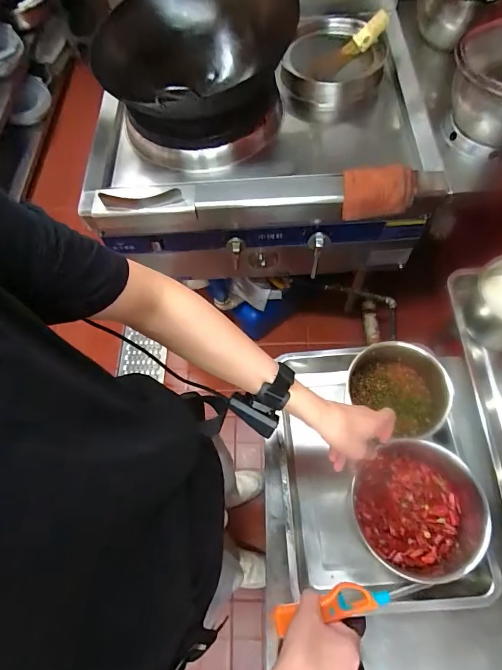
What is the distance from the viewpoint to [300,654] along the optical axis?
39.7cm

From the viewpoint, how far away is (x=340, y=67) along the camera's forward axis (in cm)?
116.1

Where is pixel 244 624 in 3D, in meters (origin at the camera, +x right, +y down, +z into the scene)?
(-0.022, 0.930, 1.211)

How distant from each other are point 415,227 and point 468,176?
0.179m

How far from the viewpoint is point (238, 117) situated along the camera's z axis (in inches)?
34.82

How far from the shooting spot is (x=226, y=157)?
1070 millimetres

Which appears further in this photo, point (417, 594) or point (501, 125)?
point (501, 125)

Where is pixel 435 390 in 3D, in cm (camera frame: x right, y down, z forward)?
(31.0, 9.3, 63.6)

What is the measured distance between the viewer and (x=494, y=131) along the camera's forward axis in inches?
35.07

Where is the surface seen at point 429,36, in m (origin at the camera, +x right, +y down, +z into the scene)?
(0.499, -0.839, 1.070)

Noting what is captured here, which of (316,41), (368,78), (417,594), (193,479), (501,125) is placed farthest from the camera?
(316,41)

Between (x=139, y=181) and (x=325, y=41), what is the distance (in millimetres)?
732

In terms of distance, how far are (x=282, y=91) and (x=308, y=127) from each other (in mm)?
261

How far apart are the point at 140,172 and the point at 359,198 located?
1.998 feet

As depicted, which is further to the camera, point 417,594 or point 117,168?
point 117,168

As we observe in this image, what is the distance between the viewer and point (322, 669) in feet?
1.299

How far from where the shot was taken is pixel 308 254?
3.623 feet

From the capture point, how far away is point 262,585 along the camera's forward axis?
121.5 cm

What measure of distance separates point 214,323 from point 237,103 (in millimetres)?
652

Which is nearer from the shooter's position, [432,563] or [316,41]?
[432,563]

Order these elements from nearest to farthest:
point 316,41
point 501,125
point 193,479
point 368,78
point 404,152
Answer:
1. point 193,479
2. point 501,125
3. point 368,78
4. point 316,41
5. point 404,152

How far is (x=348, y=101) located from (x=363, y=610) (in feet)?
3.893

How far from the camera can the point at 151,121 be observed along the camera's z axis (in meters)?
0.940
